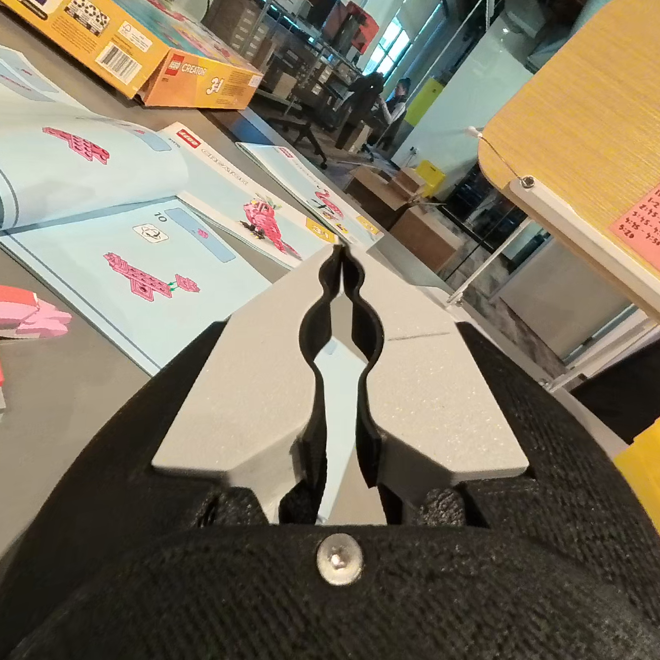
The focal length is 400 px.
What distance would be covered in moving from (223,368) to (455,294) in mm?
415

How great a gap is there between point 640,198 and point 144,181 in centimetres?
40.8

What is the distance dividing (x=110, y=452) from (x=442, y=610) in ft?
0.183

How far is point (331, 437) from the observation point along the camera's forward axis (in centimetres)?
21.9

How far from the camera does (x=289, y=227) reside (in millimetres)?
373

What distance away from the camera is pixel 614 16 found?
0.337m

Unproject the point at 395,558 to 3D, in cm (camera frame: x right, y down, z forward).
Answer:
(0.8, 2.8, 5.4)

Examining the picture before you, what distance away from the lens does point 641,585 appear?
0.054 metres

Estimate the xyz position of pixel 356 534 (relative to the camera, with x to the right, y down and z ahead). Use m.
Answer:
(0.004, 0.027, 0.056)

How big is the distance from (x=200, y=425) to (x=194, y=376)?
0.013m

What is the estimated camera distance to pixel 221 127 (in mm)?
458

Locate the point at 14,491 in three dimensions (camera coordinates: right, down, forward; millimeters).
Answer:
(-92, 46, 127)

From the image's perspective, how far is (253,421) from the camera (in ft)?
0.248

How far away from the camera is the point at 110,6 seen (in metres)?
0.319

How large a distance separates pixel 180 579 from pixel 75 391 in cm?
12.8

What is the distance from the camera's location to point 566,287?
150.70 inches

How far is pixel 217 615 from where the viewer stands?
0.050 meters
